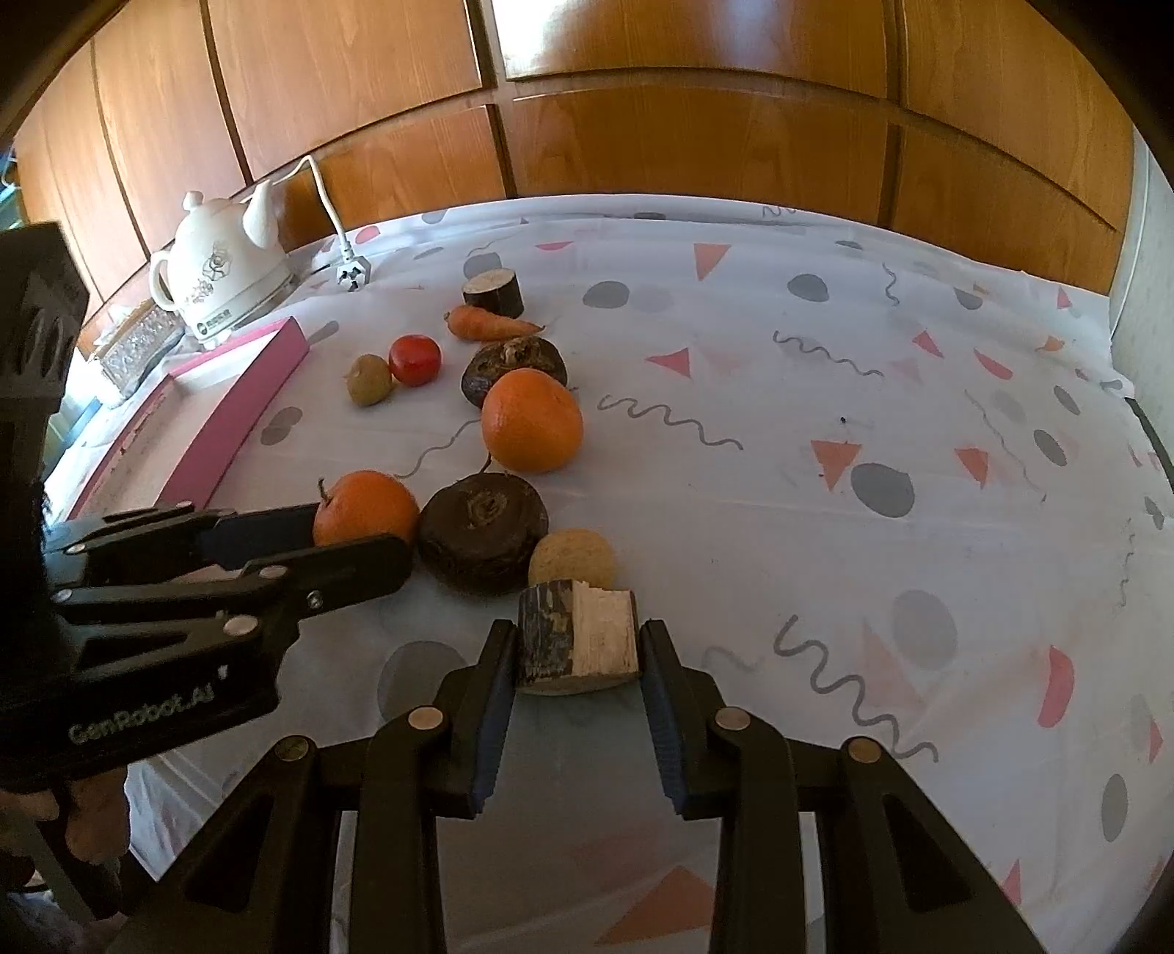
- With the white kettle as the goal, is the required motion of the tan round fruit at (564, 555) to the left or to the right in the image?
= left
- Imagine someone sliding the tapered carrot over to the white kettle. Right or left, in the image?
= left
- What is the depth of the tan round fruit at (564, 555) relative to the tapered carrot, as seen from the camera: farther or closer?
= closer
